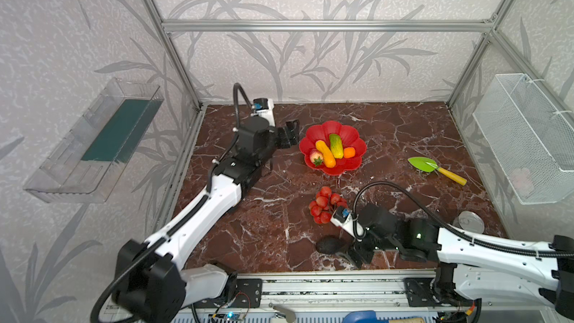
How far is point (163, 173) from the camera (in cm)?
102.1
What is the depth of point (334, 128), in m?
1.11
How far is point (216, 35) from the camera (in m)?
1.01
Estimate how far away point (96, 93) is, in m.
0.70
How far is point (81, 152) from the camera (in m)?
0.65
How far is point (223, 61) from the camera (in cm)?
110.4
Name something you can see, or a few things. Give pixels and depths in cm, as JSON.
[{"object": "green-yellow fake cucumber", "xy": [336, 142], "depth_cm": 104.4}, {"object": "small grey bracket", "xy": [283, 316], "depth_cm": 71.2}, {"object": "green circuit board", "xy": [216, 320], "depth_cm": 74.2}]
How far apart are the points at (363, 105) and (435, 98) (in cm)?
35.7
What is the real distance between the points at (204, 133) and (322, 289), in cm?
75.5
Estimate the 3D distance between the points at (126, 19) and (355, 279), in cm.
104.7
